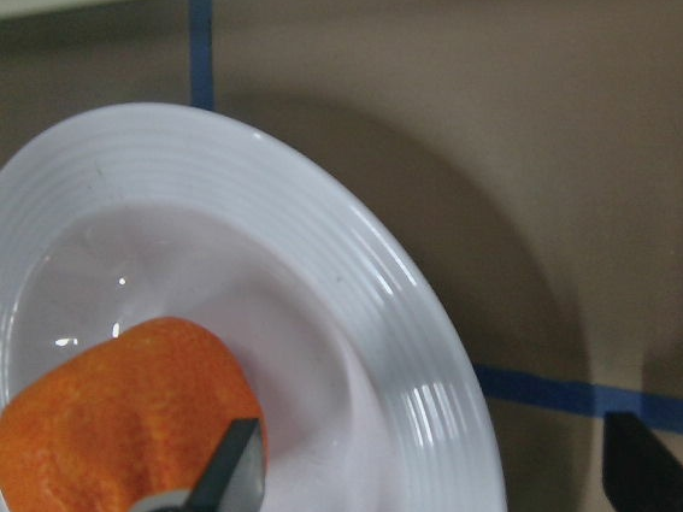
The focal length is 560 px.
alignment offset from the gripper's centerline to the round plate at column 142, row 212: left: 9.2 centimeters and up: 6.1 centimeters
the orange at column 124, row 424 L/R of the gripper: left
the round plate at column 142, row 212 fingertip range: 11.3 centimeters
